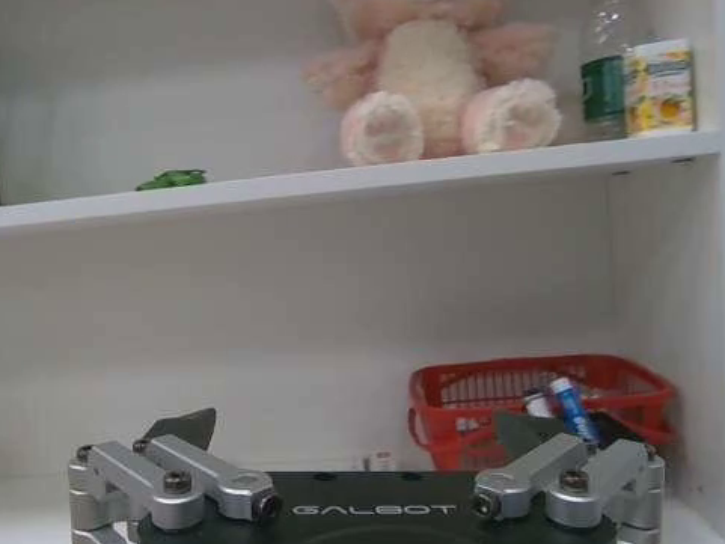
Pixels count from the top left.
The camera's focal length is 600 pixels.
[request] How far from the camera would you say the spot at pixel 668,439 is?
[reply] 56.6 cm.
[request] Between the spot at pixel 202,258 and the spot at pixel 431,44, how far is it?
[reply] 37.3 cm.
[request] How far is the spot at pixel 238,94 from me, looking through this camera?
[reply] 72.4 cm.
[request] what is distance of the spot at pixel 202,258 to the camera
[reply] 74.3 cm.
